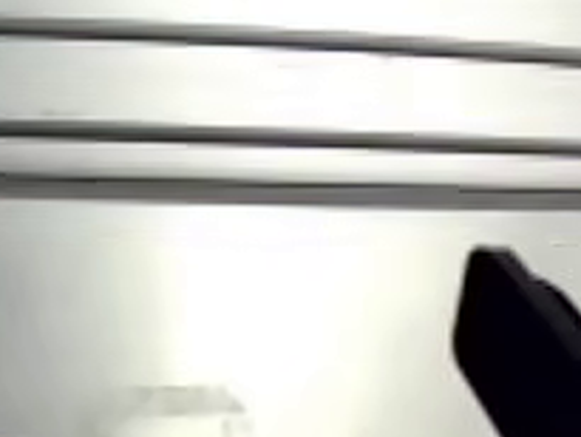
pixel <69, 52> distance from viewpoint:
48.8 centimeters.
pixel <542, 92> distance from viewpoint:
56.0 centimeters.
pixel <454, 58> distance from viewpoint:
54.1 centimeters.
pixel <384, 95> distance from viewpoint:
53.8 centimeters.
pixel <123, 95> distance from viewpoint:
50.4 centimeters.
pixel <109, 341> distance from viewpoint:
54.8 centimeters.
